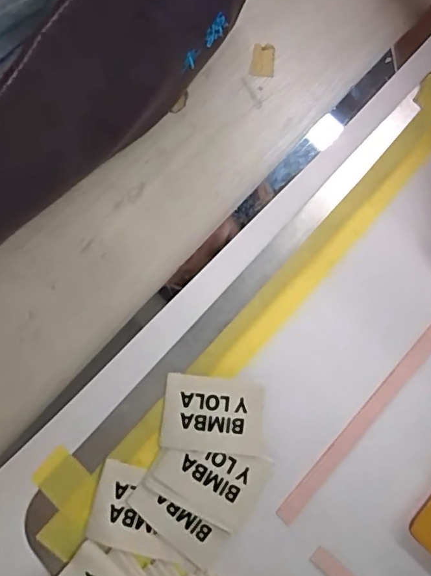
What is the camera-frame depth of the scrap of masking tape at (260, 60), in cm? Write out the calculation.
Opposite edges: (262, 44), (262, 78)
Real span across the line of sight ≈ 2.5 cm
Span in the image = 78 - 44 = 34 px
Focal length ≈ 460 px
Depth = focal length × real span / span in the image = 460 × 2.5 / 34 = 33.8 cm
